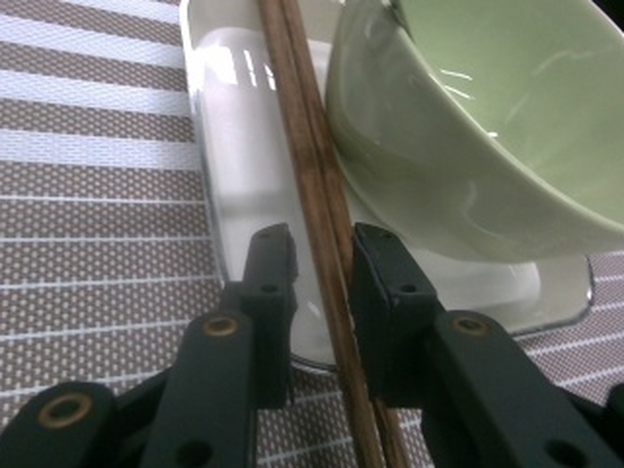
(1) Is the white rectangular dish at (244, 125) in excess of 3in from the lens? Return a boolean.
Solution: true
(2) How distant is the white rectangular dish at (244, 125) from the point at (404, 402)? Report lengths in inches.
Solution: 4.3
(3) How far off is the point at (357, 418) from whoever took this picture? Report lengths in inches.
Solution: 3.5
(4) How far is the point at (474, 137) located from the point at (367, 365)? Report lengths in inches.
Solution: 2.1
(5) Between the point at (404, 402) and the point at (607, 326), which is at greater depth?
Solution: point at (607, 326)
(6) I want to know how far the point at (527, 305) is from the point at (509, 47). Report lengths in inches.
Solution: 4.0
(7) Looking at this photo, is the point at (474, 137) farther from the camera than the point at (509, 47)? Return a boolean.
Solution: false
